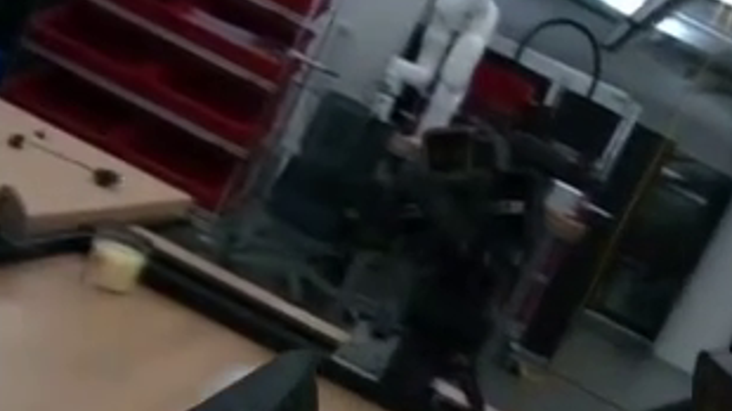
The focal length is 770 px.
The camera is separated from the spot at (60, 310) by 66.6 centimetres.
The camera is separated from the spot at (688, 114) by 469.2 centimetres.
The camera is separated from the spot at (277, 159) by 373.4 centimetres.
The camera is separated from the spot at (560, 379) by 403.2 centimetres.
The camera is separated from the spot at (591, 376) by 423.4 centimetres.
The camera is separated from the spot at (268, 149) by 364.2 centimetres.
